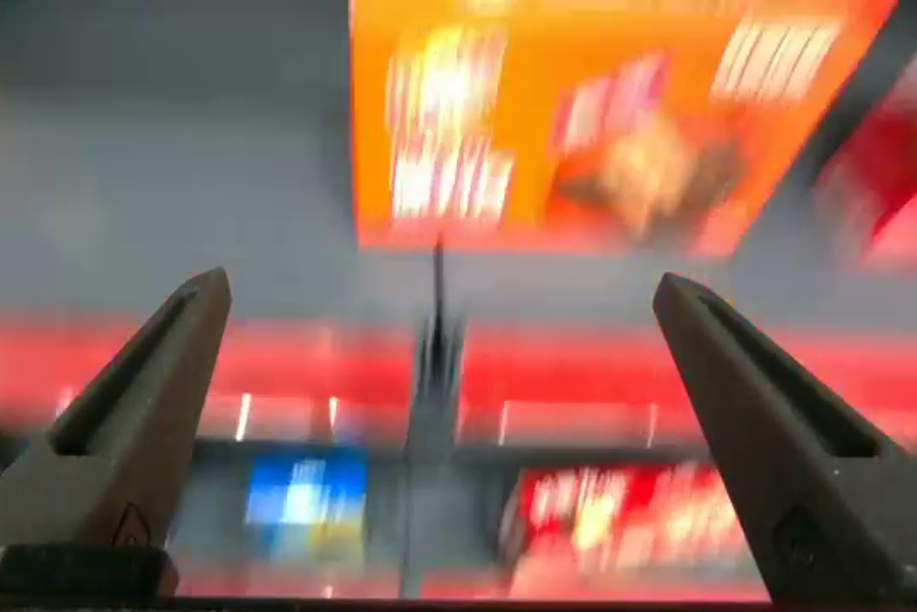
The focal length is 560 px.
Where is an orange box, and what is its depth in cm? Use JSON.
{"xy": [585, 124], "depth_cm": 21.4}
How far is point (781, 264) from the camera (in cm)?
24.9
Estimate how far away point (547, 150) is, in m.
0.222
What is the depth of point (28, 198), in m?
0.267
